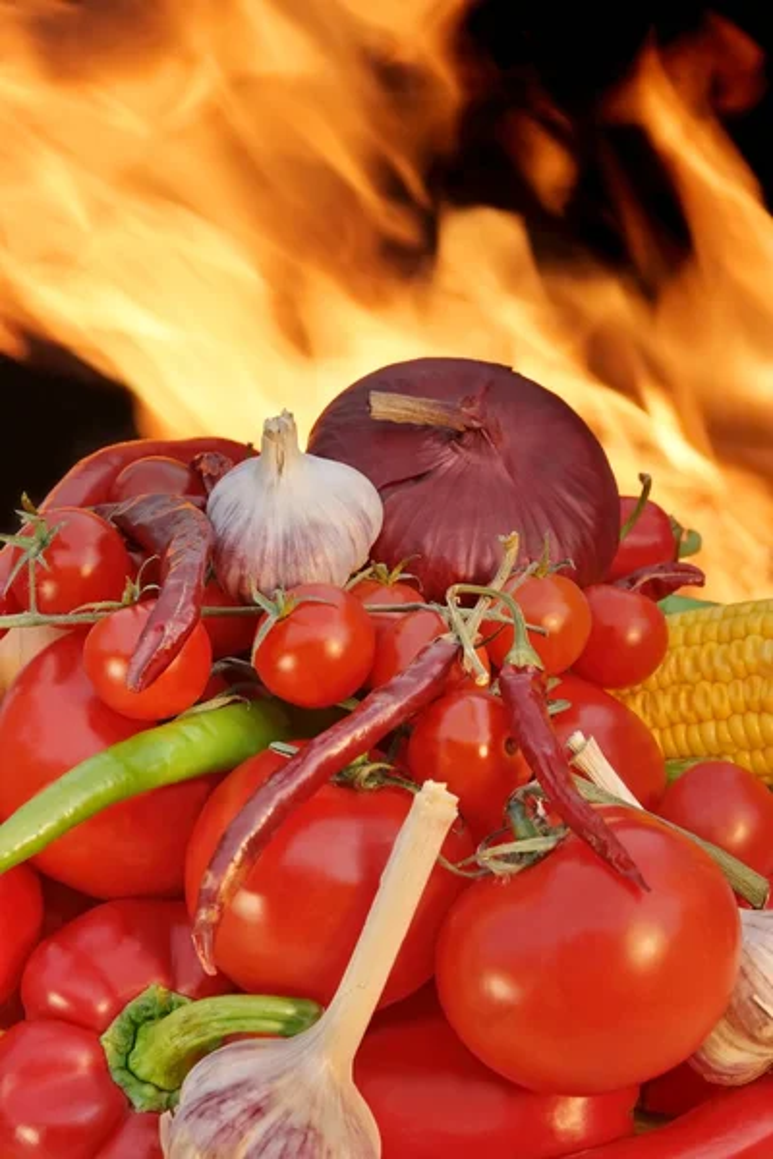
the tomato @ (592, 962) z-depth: 0.496 m
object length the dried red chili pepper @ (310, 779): 0.094 m
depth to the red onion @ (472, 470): 0.722 m
